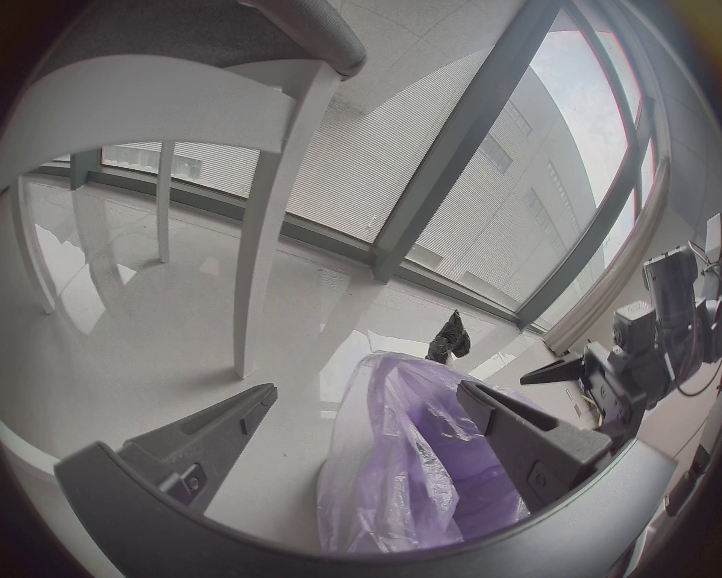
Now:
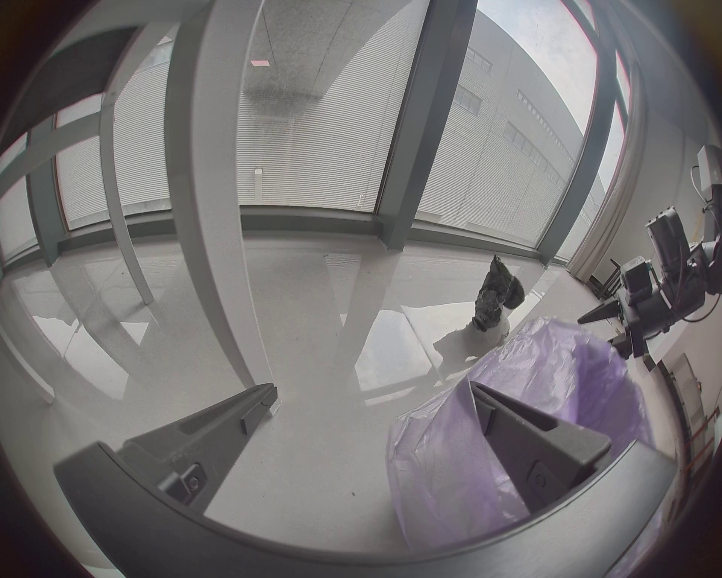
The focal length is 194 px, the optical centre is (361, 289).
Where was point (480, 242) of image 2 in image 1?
[461, 294]
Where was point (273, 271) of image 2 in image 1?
[274, 271]
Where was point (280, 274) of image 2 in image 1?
[278, 275]
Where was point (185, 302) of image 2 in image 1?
[194, 274]
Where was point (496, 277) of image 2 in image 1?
[451, 328]
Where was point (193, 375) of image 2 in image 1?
[188, 334]
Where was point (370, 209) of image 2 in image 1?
[371, 239]
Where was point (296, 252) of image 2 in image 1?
[297, 260]
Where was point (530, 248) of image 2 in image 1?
[510, 311]
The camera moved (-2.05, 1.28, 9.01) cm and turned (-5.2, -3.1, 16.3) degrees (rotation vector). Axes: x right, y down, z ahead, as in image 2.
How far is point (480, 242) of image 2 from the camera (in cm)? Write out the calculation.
Same point in image 1: (461, 294)
Lens distortion: too large to triangulate
Depth by eye ~ 88.2 cm
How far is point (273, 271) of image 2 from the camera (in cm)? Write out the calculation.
Same point in image 1: (274, 271)
Lens distortion: small
With the camera's turn undone = (274, 271) rotated by (5.2, 3.1, -16.3) degrees = (282, 277)
Disparity in x = 282 - 273 = 9 px, too small to triangulate
Depth by eye ~ 45.4 cm
